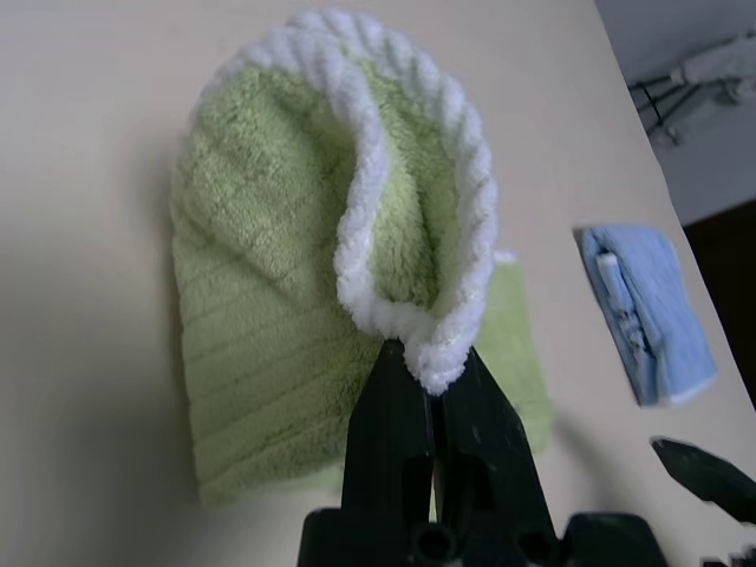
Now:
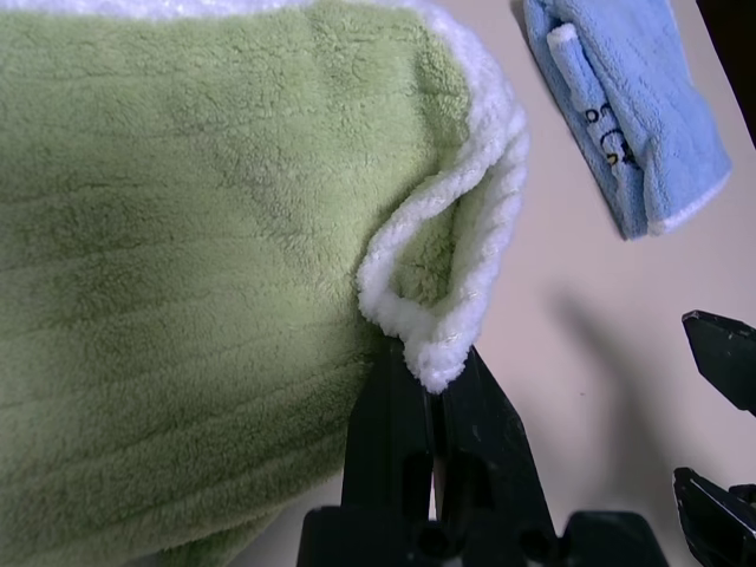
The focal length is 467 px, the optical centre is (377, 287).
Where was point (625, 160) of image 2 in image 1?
[645, 349]
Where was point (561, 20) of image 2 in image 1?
[607, 250]
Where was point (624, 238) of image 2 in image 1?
[639, 404]
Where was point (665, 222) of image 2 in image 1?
[671, 398]
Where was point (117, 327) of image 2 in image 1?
hidden
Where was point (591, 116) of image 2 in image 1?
[622, 315]
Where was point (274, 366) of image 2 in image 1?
hidden
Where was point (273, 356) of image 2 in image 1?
hidden
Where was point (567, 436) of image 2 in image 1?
hidden
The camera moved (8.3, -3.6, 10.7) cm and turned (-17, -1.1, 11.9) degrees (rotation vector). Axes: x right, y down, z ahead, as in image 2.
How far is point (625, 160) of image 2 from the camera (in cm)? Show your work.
Match in image 1: (645, 349)
Lens distortion: small
Without the rotation = (645, 349) rotated by (17, 1.1, -11.9) degrees = (656, 150)
Shift in x = 656 - 625 = 31 px
Pixels from centre = 656 - 377 = 279 px
Depth = (focal length * move right - pixels from centre * move ahead) / shift = (467 * 8.3 - 279 * 10.7) / 31 = (3876.1 - 2985.3) / 31 = 890.8 / 31 = 28.7 cm
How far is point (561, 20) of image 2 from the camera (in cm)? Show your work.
Match in image 1: (607, 250)
Lens distortion: small
Without the rotation = (607, 250) rotated by (17, 1.1, -11.9) degrees = (610, 48)
Shift in x = 610 - 561 = 49 px
Pixels from centre = 610 - 377 = 233 px
Depth = (focal length * move right - pixels from centre * move ahead) / shift = (467 * 8.3 - 233 * 10.7) / 49 = (3876.1 - 2493.1) / 49 = 1383 / 49 = 28.2 cm
